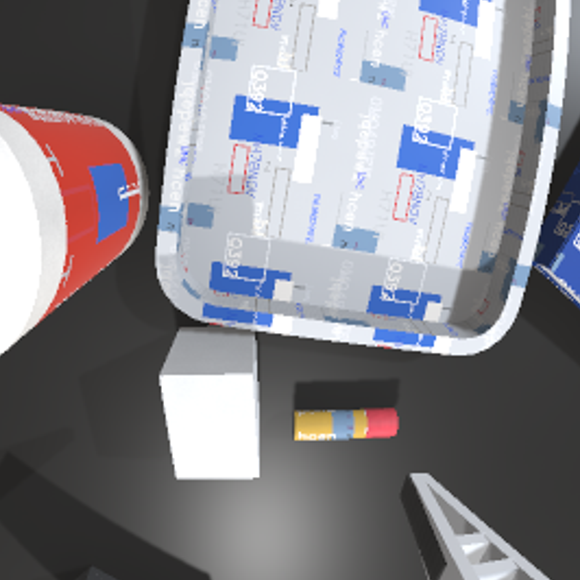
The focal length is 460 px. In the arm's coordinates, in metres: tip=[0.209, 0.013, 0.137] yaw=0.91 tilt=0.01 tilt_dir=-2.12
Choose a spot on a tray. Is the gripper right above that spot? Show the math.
Tray: at (365, 103)
Where the gripper would land: (222, 319)
Gap right in the picture ≈ 0.052 m
Gap up in the picture ≈ 0.090 m
Picture right, in the arm's axes = (cos(yaw), sin(yaw)) = (cos(0.91), sin(0.91)) = (0.614, 0.790)
Picture up, in the arm's axes = (-sin(yaw), cos(yaw)) = (-0.790, 0.614)
Move = gap right × picture right + gap up × picture up = 0.052 × (0.614, 0.790) + 0.090 × (-0.790, 0.614) = (-0.039, 0.096) m
Target = tip + move = (0.209, 0.013) + (-0.039, 0.096) = (0.170, 0.109) m
Length of the move = √((-0.039)² + 0.096²) = 0.104 m
Lined up (within 0.02 m)? 0.104 ≥ 0.02, so no
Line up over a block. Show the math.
Block: at (212, 402)
Where the gripper would land: (222, 319)
Gap right in the picture ≈ -0.001 m
Gap up in the picture ≈ -0.023 m
Picture right, in the arm's axes = (cos(yaw), sin(yaw)) = (cos(0.91), sin(0.91)) = (0.614, 0.790)
Picture up, in the arm's axes = (-sin(yaw), cos(yaw)) = (-0.790, 0.614)
Move = gap right × picture right + gap up × picture up = -0.001 × (0.614, 0.790) + (-0.023) × (-0.790, 0.614) = (0.018, -0.015) m
Target = tip + move = (0.209, 0.013) + (0.018, -0.015) = (0.227, -0.002) m
Length of the move = √(0.018² + (-0.015)²) = 0.023 m
Lined up before moving (within 0.02 m)? 0.023 ≥ 0.02, so no
